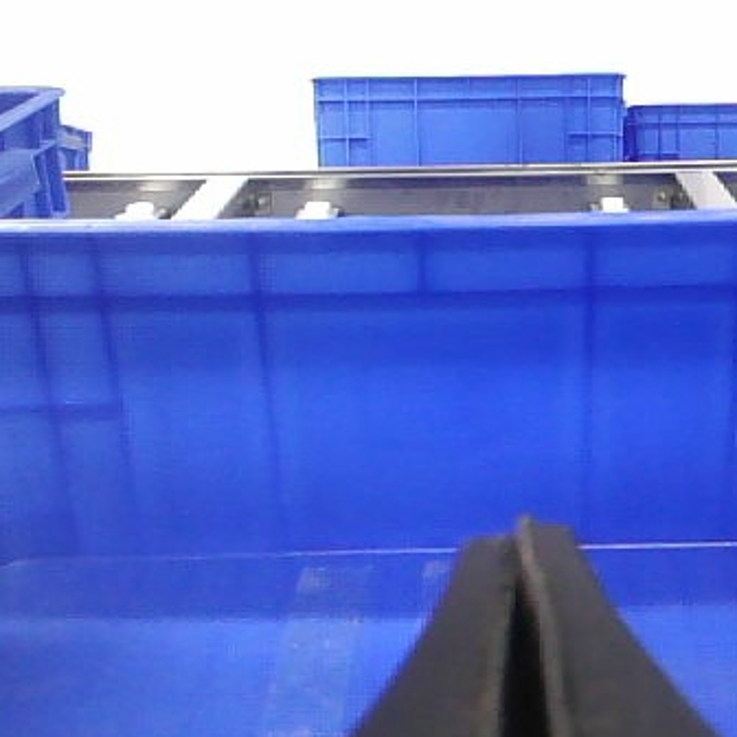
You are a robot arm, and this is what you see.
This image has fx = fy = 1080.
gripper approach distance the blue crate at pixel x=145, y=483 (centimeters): 32.9
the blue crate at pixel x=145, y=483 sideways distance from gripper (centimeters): 16.3 to the left
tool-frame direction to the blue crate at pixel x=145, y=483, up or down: down
